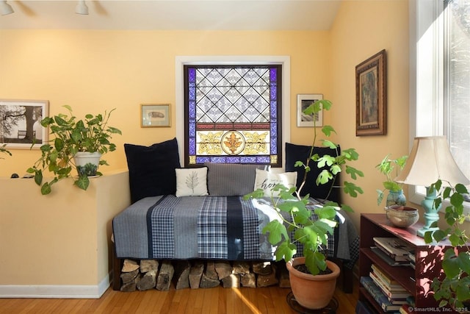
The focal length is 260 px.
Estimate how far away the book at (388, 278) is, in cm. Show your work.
Edge pixels: (371, 264), (401, 287)
Real size ≈ 21.3 cm
Apparent size = √((401 - 371)² + (287 - 264)²) = 38 px
Distance = focal length × real size / apparent size = 260 × 21.3 / 38 = 145.7 cm
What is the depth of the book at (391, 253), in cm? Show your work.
Edge pixels: (375, 248), (407, 258)
Real size ≈ 18.1 cm
Apparent size = √((407 - 375)² + (258 - 248)²) = 34 px
Distance = focal length × real size / apparent size = 260 × 18.1 / 34 = 138.4 cm
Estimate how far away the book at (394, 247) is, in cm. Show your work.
Edge pixels: (373, 240), (411, 250)
Real size ≈ 22.3 cm
Apparent size = √((411 - 373)² + (250 - 240)²) = 39 px
Distance = focal length × real size / apparent size = 260 × 22.3 / 39 = 148.7 cm
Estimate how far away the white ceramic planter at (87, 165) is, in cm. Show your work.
Edge pixels: (73, 160), (100, 160)
Real size ≈ 20.5 cm
Apparent size = 100 - 73 = 27 px
Distance = focal length × real size / apparent size = 260 × 20.5 / 27 = 197.4 cm
